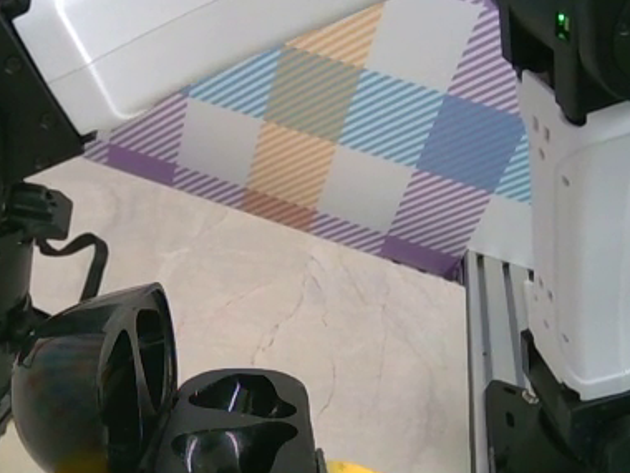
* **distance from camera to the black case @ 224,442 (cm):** 8
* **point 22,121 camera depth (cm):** 22
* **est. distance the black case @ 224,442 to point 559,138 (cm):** 26
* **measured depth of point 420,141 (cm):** 72
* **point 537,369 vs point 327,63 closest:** point 537,369
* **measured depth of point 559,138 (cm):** 30
